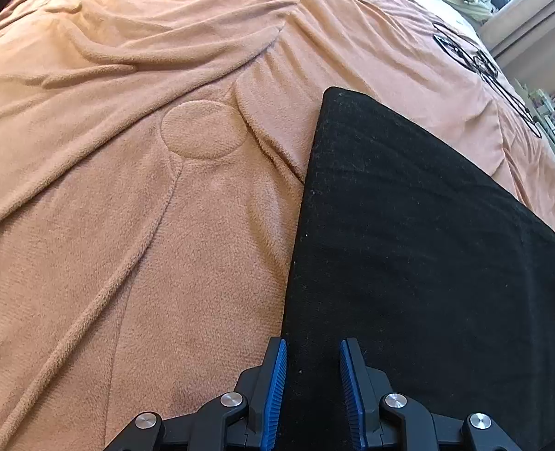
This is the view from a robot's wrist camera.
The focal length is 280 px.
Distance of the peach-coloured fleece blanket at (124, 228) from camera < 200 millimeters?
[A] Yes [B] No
A
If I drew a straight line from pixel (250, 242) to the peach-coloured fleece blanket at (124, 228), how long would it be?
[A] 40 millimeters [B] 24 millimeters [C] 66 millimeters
C
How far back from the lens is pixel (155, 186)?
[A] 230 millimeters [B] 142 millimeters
B
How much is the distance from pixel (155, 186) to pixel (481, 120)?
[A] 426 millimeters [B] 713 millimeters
A
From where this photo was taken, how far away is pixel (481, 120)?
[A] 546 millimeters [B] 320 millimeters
B
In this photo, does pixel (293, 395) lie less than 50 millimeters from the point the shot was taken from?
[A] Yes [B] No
B
